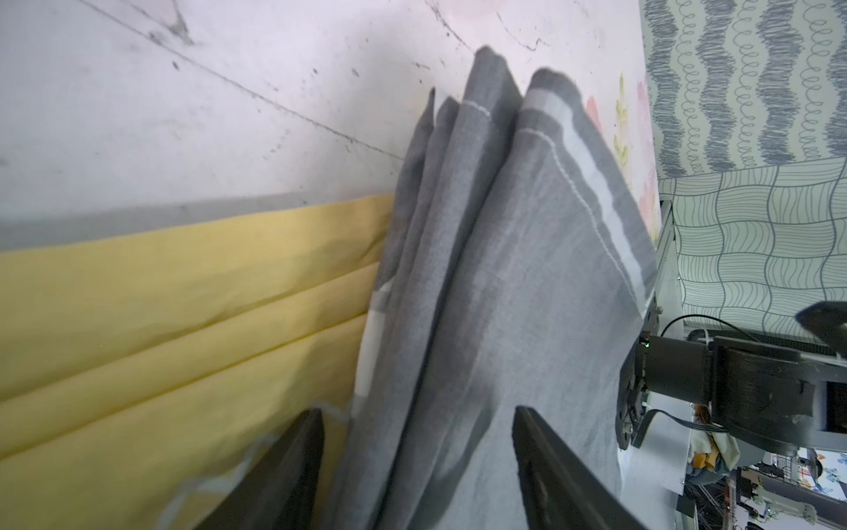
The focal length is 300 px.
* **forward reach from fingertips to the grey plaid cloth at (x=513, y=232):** 1.8 cm
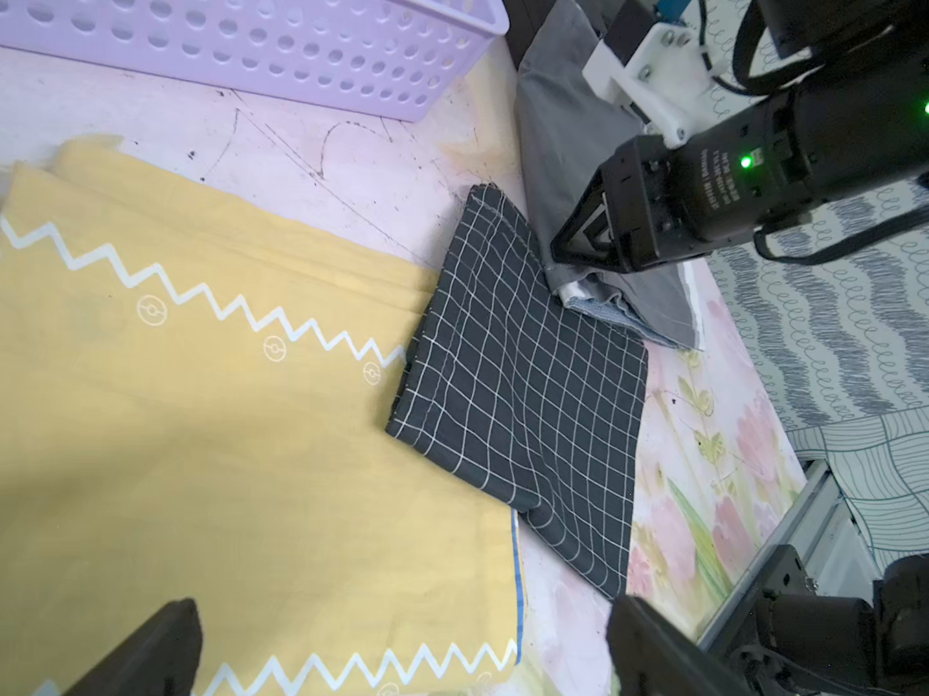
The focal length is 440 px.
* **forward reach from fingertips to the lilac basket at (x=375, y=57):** 24.4 cm
